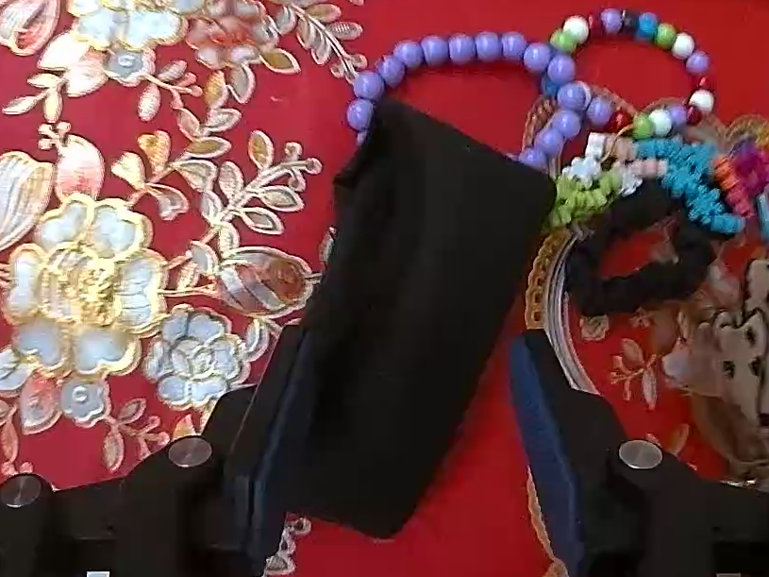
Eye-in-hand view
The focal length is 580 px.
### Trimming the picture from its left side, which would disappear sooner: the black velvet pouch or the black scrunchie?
The black velvet pouch

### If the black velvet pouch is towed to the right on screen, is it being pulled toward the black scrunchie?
Yes

